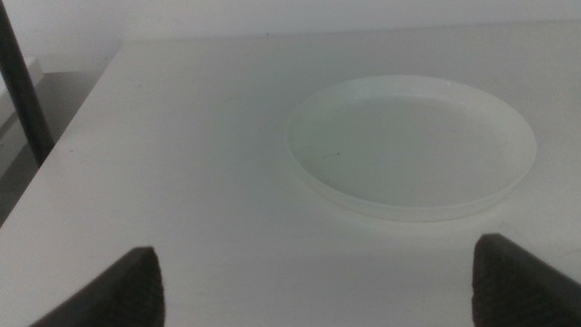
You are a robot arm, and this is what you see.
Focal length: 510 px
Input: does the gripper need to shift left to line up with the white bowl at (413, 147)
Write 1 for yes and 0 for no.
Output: 0
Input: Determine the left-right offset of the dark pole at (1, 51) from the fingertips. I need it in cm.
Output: 24 centimetres to the left, approximately.
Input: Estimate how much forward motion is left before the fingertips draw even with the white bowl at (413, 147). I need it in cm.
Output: Still 28 centimetres.
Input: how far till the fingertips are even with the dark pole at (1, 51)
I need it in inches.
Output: Roughly 12 inches.
